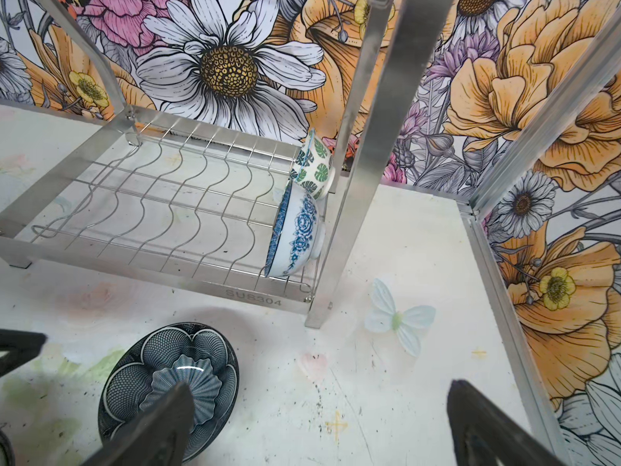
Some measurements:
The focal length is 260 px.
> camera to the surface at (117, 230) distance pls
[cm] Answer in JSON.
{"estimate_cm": 39.9}
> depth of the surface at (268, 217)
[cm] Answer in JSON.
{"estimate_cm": 45.5}
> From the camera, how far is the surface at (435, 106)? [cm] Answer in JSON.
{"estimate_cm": 48.1}
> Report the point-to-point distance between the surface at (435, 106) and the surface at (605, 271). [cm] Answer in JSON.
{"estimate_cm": 34.8}
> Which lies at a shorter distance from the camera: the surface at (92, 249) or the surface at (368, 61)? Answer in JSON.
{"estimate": "surface at (368, 61)"}
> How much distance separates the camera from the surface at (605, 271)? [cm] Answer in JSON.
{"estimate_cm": 34.0}
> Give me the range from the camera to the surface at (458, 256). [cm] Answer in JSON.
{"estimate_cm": 46.6}
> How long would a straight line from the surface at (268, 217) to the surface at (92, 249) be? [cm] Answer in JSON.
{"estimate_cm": 24.9}
